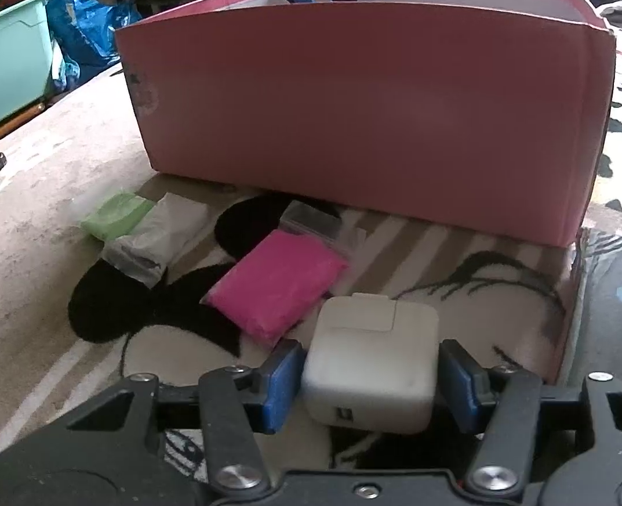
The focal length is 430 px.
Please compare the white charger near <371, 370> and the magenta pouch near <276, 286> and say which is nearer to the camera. The white charger
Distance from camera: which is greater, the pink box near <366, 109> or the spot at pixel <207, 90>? The spot at pixel <207, 90>
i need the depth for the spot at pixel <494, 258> 19.1 cm
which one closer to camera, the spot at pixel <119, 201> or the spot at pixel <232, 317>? The spot at pixel <232, 317>
